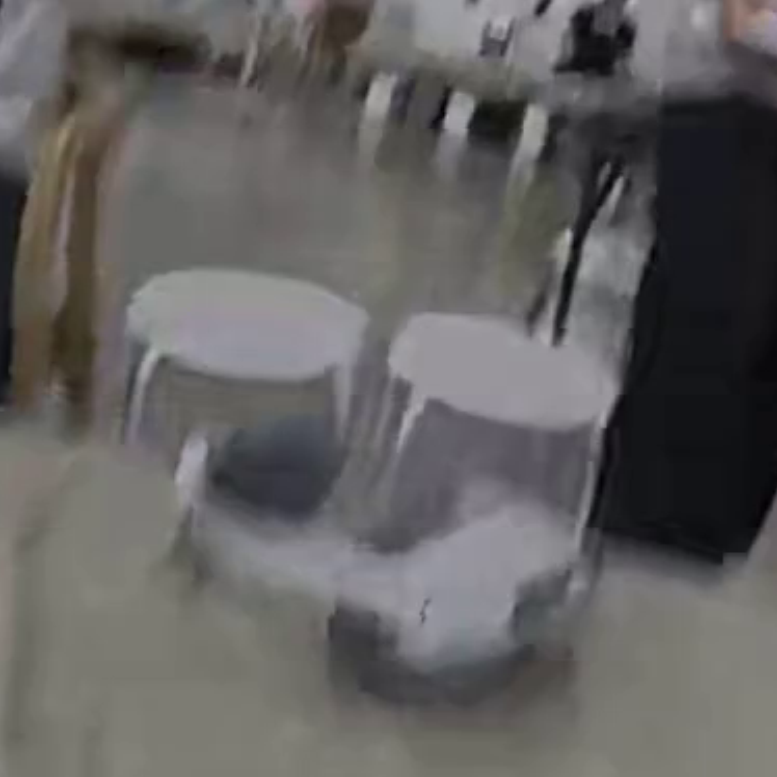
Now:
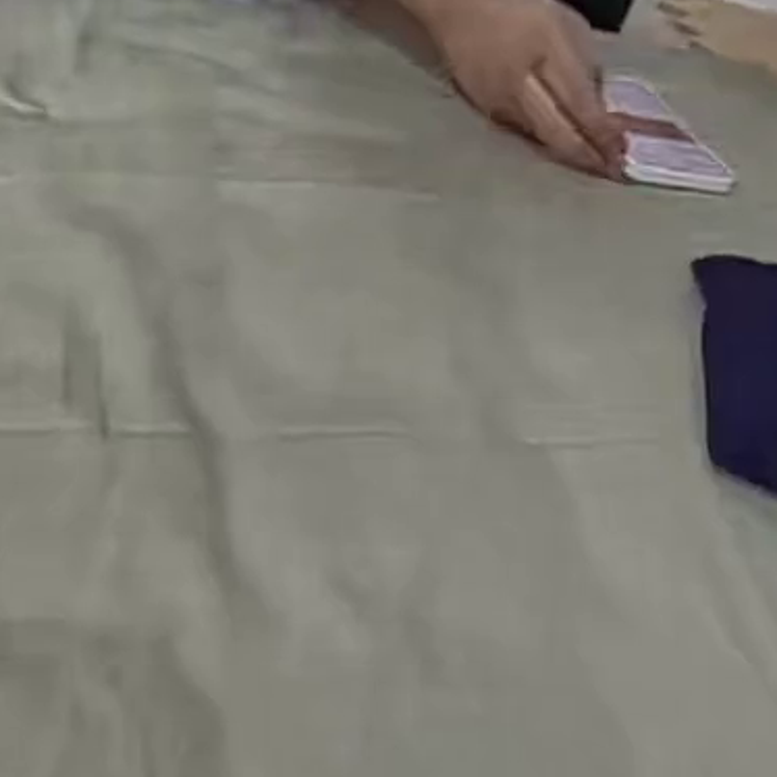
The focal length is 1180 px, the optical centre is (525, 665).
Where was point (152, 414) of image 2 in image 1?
out of view
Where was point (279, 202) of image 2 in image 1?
out of view
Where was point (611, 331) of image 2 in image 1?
out of view
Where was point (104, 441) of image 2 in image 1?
out of view
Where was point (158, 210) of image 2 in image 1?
out of view
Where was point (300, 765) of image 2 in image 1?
out of view
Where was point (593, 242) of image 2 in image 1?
out of view
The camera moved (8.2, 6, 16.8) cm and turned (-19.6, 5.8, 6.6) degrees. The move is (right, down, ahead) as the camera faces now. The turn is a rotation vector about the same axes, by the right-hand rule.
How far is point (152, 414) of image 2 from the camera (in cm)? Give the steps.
In image 1: out of view, so can't triangulate
Estimated depth ≈ 42.1 cm
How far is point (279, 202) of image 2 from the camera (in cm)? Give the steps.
In image 1: out of view, so can't triangulate
Estimated depth ≈ 54.2 cm
